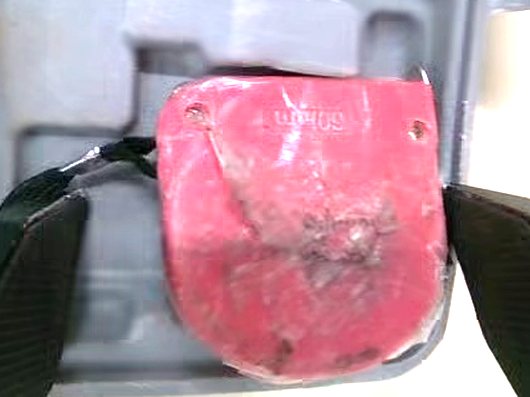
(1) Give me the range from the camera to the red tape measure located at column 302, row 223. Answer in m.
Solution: About 0.087 m
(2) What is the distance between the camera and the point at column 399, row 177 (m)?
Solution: About 0.092 m
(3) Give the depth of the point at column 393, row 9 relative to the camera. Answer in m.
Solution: About 0.107 m
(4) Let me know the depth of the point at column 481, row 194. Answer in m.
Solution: About 0.095 m
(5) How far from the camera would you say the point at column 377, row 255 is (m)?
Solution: About 0.090 m
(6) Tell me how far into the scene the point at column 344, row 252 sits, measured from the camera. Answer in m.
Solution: About 0.089 m
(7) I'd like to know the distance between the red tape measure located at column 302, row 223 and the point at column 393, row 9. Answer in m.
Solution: About 0.055 m
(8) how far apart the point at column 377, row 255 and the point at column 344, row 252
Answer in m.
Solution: About 0.006 m
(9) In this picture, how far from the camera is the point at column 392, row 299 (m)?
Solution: About 0.091 m
